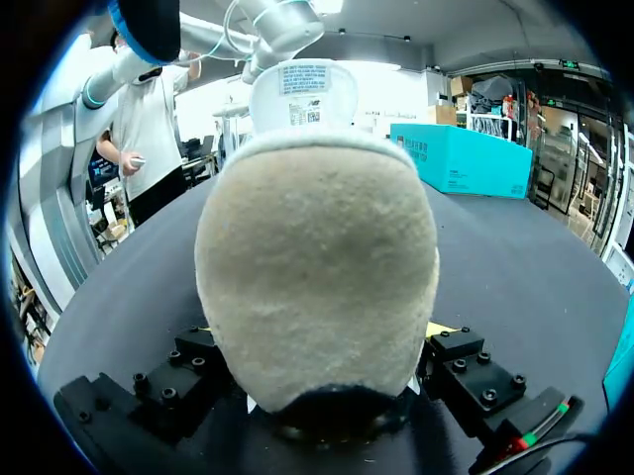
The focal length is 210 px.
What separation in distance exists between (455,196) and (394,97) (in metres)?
4.25

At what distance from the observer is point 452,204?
0.32 meters

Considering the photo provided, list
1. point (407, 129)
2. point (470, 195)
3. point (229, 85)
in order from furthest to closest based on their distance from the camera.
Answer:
point (229, 85) > point (407, 129) > point (470, 195)

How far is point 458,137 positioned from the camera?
0.30 m

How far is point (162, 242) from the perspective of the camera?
246 mm

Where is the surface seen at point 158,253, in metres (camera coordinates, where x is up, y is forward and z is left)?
(-0.014, 0.219, 0.244)

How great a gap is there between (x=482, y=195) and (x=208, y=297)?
1.659 ft

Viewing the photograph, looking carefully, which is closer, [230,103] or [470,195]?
[470,195]

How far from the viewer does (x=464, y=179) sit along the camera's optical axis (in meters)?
0.35

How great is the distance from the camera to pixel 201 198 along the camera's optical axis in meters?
0.42

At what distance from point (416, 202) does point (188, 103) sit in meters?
4.43

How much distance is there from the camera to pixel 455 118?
6.553 feet

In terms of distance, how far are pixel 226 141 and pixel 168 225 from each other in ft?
6.24

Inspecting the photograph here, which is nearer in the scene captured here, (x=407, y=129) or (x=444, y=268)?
(x=444, y=268)

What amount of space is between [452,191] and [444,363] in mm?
397

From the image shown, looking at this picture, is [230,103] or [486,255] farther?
[230,103]

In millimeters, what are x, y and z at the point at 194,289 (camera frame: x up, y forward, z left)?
(-43, 163, 129)

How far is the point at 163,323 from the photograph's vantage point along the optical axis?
0.410ft

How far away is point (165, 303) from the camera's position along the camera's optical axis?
14.5cm

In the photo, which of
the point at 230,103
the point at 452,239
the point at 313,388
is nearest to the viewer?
the point at 313,388

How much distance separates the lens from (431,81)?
10.634 ft

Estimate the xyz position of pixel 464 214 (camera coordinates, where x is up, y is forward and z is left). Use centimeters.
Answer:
(4.7, 28.2, -21.3)

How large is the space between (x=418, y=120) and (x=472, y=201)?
168.50 inches
